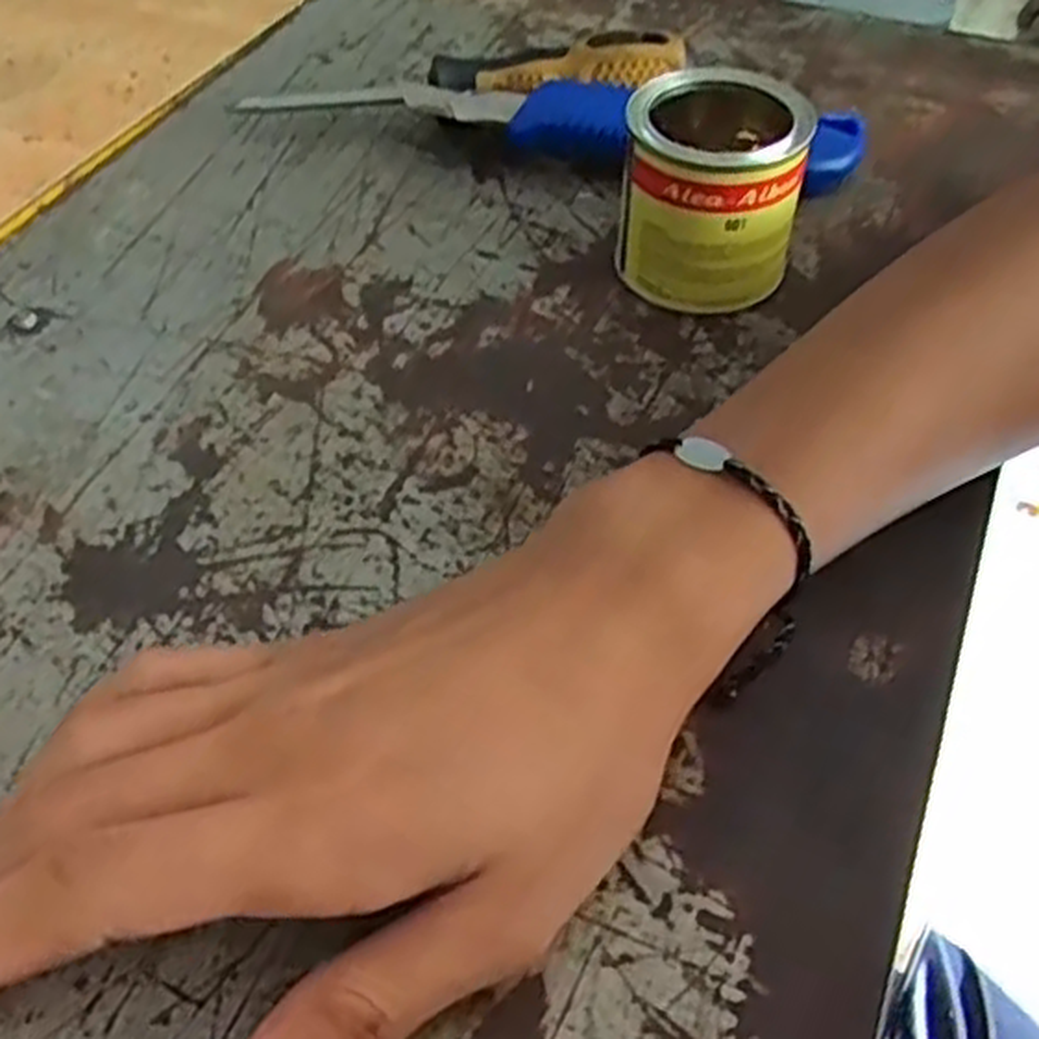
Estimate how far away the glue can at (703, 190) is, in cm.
35.2
